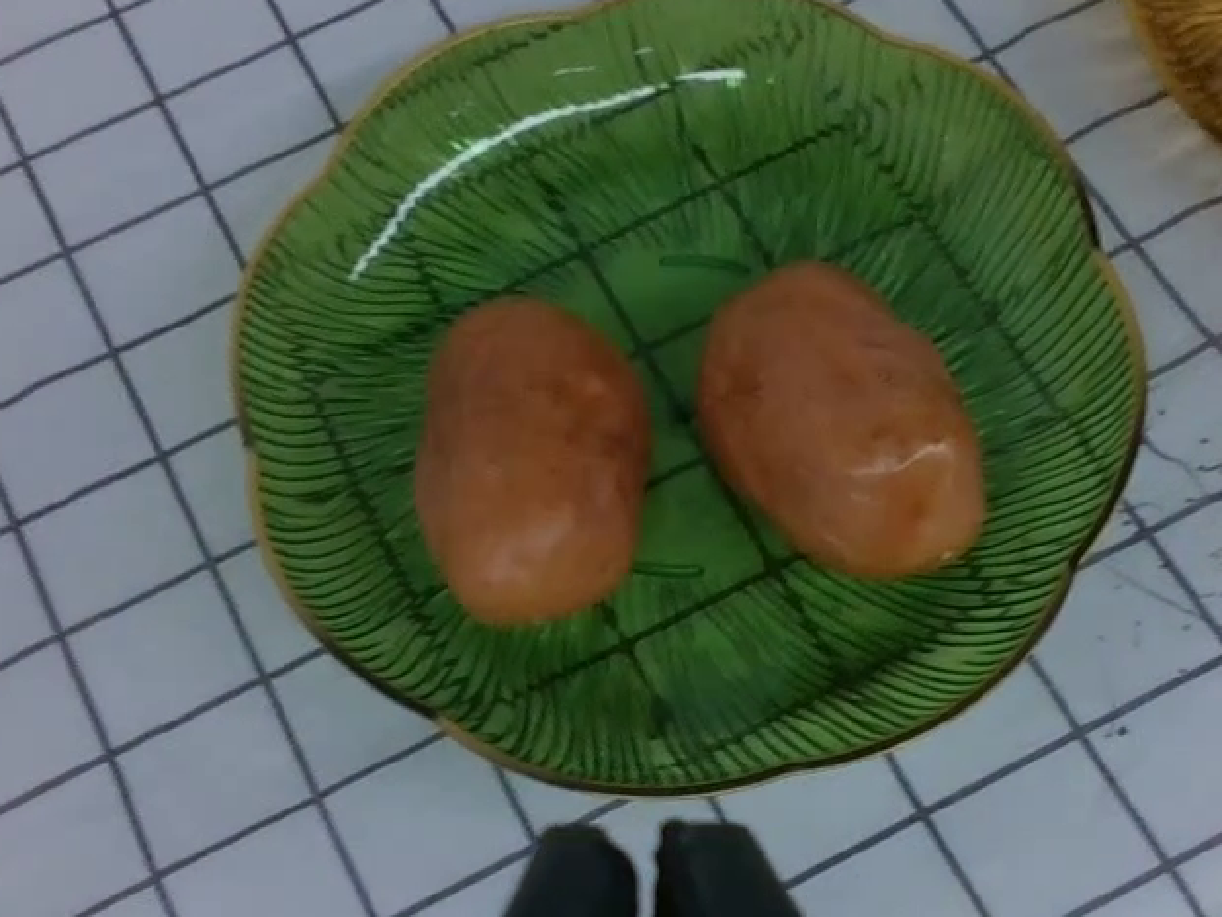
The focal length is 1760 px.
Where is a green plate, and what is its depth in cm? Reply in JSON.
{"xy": [644, 145], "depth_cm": 53.2}
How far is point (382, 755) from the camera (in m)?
0.484
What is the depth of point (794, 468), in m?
0.444
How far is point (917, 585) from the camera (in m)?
0.481
